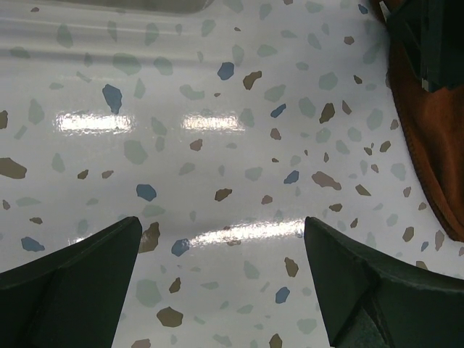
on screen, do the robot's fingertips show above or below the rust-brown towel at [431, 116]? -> below
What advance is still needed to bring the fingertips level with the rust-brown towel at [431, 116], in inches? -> 5.3
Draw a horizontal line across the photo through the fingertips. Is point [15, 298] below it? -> yes
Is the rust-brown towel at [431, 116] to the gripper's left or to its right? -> right
